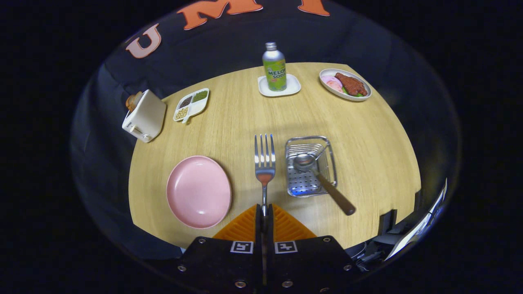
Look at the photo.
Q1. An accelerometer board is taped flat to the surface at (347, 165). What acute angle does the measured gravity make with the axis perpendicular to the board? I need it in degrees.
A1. ~0°

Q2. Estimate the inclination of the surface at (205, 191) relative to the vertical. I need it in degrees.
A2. ~88°

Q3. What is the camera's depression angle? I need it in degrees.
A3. ~64°

